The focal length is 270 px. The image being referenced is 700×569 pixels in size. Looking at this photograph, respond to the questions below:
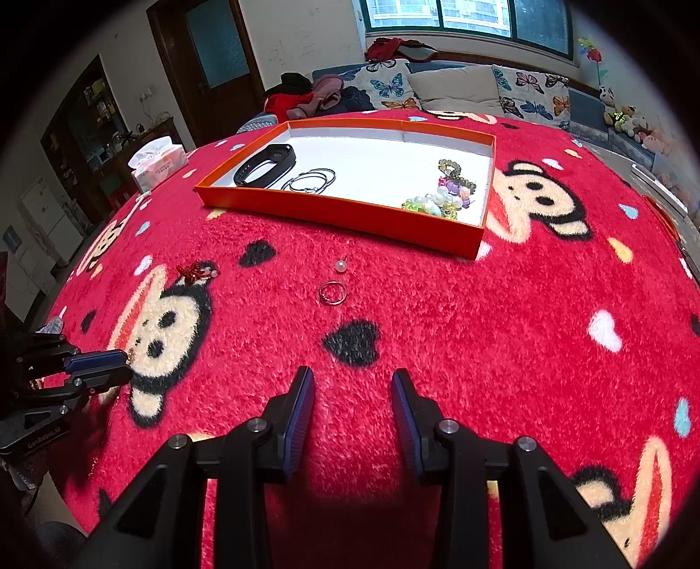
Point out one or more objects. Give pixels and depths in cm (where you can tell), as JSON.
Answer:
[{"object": "silver ring", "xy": [333, 293]}, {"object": "red knotted ornament", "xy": [193, 271], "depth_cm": 20.1}, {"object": "tissue box", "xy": [158, 168], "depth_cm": 38.8}, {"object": "orange tray", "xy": [341, 210], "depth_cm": 18.9}, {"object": "pearl", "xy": [340, 265], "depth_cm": 17.9}, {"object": "black fitness band", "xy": [265, 168]}]

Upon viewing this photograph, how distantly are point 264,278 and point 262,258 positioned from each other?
2.1cm

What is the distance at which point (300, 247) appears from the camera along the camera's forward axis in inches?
8.00

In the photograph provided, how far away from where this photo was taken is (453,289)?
15.8 centimetres

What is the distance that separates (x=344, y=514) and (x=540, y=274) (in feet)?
0.61

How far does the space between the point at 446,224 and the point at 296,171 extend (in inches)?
7.89

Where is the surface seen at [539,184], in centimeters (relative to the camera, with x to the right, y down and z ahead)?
(19.6, -12.3, 21.0)

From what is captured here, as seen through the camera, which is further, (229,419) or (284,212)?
(284,212)

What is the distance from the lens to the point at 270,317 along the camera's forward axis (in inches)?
6.42

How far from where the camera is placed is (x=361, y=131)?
0.31 m

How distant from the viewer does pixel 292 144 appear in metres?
0.34

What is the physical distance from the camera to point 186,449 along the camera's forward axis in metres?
0.06

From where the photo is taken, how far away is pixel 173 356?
6.09 inches

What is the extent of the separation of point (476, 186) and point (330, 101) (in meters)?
1.46

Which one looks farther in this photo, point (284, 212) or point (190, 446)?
point (284, 212)

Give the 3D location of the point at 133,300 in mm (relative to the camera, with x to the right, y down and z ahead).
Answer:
(-215, -2, 201)

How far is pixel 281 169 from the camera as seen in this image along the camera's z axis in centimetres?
26.9

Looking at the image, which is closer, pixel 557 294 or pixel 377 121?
pixel 557 294
